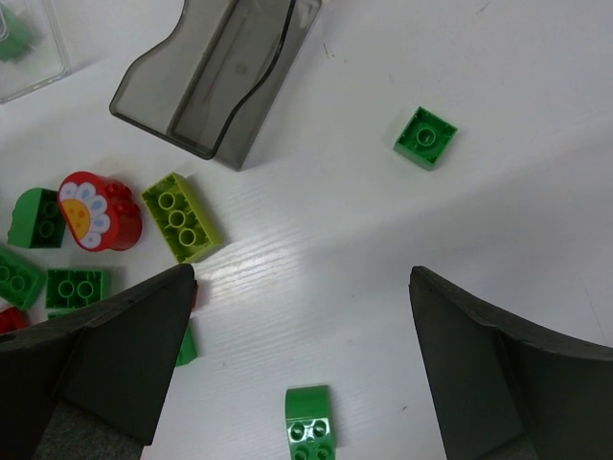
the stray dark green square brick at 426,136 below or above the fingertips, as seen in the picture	Above.
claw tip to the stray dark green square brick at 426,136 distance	6.8 inches.
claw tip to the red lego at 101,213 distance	7.9 inches.
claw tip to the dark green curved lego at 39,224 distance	9.9 inches.
